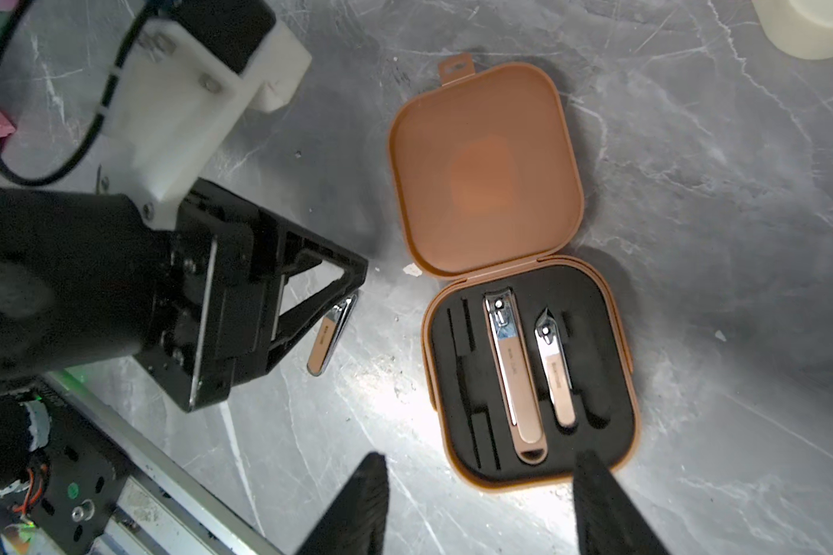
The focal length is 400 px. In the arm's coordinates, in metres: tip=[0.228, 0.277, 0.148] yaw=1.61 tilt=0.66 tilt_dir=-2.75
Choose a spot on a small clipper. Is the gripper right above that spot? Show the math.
Small clipper: at (507, 343)
Where the gripper would land: (523, 388)
Error right in the picture: about -0.007 m
Error up in the picture: about 0.022 m
Picture right, in the arm's axes = (cos(yaw), sin(yaw)) = (cos(1.61), sin(1.61)) = (-0.039, 0.999)
Picture up, in the arm's axes = (-sin(yaw), cos(yaw)) = (-0.999, -0.039)
Move = error right * picture right + error up * picture up = -0.007 * (-0.039, 0.999) + 0.022 * (-0.999, -0.039) = (-0.022, -0.008) m
New position = tip + move = (0.228, 0.277) + (-0.022, -0.008) = (0.206, 0.269) m
Distance to move = sqrt((-0.022)^2 + (-0.008)^2) = 0.023 m
Lined up (within 0.02 m)? 0.023 >= 0.02, so no
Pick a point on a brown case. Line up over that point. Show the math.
Brown case: at (480, 147)
Where the gripper would land: (523, 388)
Error right in the picture: about -0.023 m
Error up in the picture: about 0.128 m
Picture right, in the arm's axes = (cos(yaw), sin(yaw)) = (cos(1.61), sin(1.61)) = (-0.039, 0.999)
Picture up, in the arm's axes = (-sin(yaw), cos(yaw)) = (-0.999, -0.039)
Move = error right * picture right + error up * picture up = -0.023 * (-0.039, 0.999) + 0.128 * (-0.999, -0.039) = (-0.127, -0.028) m
New position = tip + move = (0.228, 0.277) + (-0.127, -0.028) = (0.101, 0.249) m
Distance to move = sqrt((-0.127)^2 + (-0.028)^2) = 0.130 m
Already lined up (within 0.02 m)? 0.130 >= 0.02, so no
